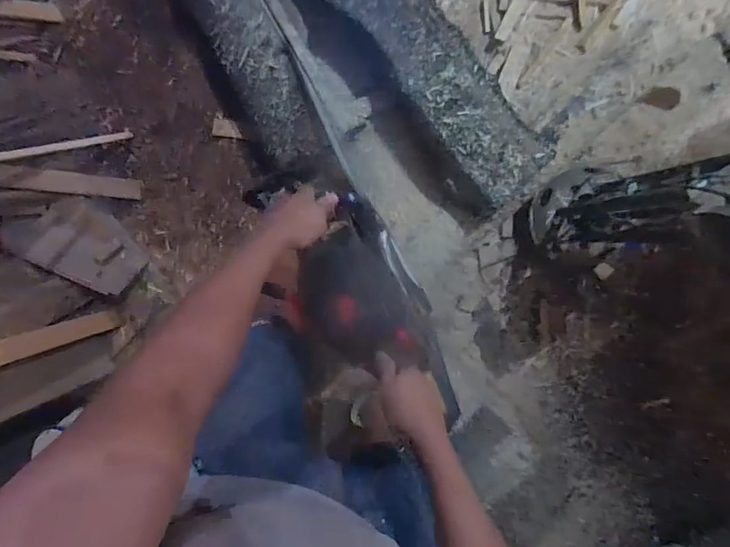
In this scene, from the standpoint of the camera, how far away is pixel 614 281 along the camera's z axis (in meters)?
1.643

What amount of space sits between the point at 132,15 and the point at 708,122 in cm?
185.1

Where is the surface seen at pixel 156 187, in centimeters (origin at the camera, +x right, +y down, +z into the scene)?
(-59.3, -24.2, 117.6)

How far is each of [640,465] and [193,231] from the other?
65.35 inches

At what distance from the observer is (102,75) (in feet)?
3.725

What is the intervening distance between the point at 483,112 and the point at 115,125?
0.959m

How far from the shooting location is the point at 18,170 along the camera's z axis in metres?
1.011

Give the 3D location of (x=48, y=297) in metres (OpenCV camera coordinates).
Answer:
(-0.791, 0.061, 1.009)

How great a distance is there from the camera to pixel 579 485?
162.4 cm

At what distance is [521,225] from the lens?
1603 millimetres

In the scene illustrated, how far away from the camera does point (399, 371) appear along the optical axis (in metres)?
0.572

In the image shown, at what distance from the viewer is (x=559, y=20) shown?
1073 mm

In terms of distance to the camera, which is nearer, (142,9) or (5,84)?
(5,84)

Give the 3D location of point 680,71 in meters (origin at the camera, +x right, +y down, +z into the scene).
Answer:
(1.044, -0.677, 1.579)

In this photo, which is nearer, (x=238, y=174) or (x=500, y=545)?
(x=500, y=545)

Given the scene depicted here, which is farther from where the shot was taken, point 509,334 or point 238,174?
point 509,334

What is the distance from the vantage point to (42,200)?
1051mm

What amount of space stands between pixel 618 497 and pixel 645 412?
0.306 m

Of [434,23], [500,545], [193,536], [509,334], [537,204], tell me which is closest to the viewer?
[193,536]

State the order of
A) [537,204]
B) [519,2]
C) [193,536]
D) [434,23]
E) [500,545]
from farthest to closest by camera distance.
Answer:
[537,204] → [519,2] → [434,23] → [500,545] → [193,536]

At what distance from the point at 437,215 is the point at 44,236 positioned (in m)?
1.002

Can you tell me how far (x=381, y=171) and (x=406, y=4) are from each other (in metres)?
0.378

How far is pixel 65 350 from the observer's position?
0.985 meters
